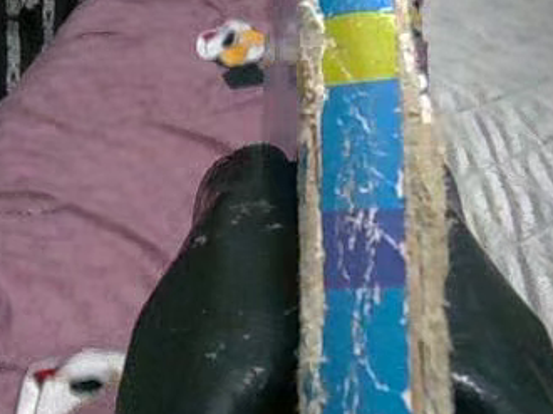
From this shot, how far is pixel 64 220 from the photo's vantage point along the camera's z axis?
0.553m

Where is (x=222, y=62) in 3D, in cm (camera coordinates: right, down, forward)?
(-6.3, -16.8, 78.7)

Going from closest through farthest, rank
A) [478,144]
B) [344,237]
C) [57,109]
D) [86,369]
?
[344,237] < [86,369] < [57,109] < [478,144]

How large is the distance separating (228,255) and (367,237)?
1.6 cm

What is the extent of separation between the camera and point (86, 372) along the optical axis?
1.487 ft

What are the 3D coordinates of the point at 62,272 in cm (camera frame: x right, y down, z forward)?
(-15.8, 4.8, 51.4)

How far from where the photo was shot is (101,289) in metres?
0.508

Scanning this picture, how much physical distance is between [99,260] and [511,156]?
1.603ft

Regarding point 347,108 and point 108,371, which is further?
point 108,371

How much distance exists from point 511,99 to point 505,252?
0.992 feet

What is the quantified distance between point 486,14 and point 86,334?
86.1cm

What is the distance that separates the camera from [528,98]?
35.23 inches

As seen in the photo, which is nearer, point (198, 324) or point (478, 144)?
point (198, 324)

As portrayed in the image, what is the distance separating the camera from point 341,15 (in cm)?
6.5

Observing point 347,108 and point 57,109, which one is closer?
point 347,108

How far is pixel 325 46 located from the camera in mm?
65

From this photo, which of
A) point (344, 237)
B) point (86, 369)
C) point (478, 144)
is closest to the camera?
point (344, 237)

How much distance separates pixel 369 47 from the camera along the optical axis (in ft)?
0.209

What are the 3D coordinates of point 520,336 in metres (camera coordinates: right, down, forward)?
(0.024, 0.012, 0.068)

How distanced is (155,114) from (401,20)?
0.644m

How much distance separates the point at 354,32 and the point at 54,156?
58.7 centimetres

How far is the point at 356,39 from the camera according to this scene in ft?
0.210

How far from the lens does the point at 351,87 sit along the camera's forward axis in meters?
0.063
